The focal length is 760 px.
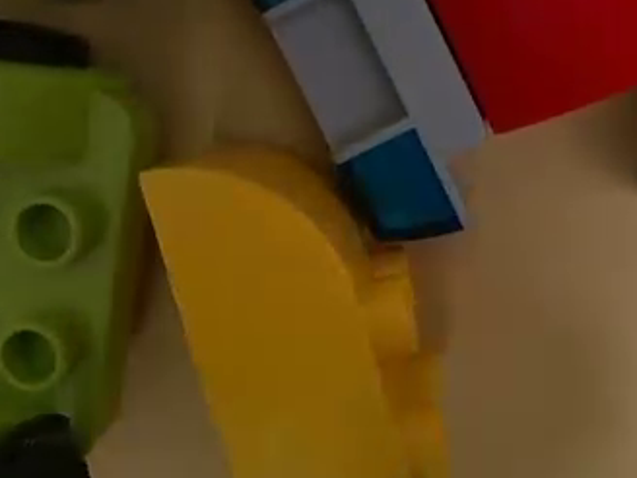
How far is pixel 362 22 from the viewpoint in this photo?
92 mm

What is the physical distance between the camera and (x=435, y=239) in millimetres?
111

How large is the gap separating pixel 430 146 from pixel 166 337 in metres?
0.053

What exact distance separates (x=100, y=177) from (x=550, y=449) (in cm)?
7.7

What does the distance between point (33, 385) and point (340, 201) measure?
0.044 m

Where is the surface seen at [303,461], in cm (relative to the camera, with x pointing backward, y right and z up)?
(-8.6, -0.1, -2.5)

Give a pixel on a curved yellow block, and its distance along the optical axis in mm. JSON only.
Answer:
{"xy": [290, 381], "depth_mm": 84}

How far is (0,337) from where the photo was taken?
0.096 m

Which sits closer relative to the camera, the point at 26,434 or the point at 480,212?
the point at 26,434

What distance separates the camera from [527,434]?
0.380 feet

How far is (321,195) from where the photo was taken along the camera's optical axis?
0.094 metres

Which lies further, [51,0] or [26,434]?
[51,0]

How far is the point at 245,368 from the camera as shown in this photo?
8.4cm

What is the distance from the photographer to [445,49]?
0.294 feet

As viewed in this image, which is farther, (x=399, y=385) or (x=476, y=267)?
(x=476, y=267)

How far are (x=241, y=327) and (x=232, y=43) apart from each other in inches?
1.78

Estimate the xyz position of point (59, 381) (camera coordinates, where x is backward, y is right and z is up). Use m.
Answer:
(-0.098, -0.032, -0.018)

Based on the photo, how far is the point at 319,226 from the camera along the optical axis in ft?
0.266
